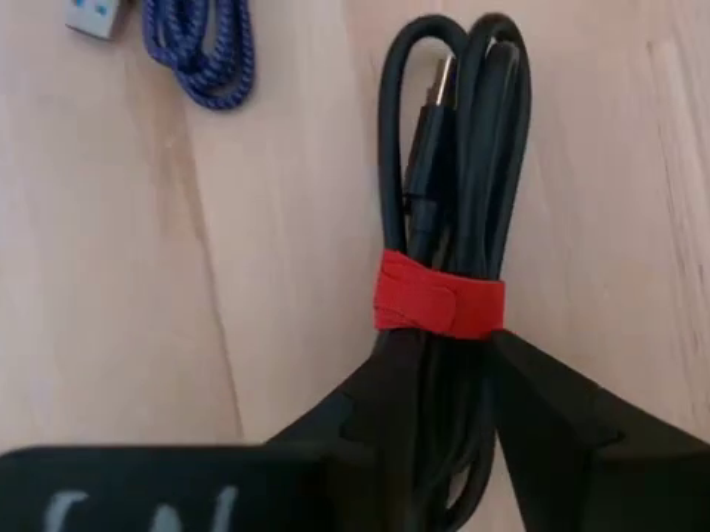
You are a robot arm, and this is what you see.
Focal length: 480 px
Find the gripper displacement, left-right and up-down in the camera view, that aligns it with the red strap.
Shift 0.004 meters to the left and 0.013 meters up.
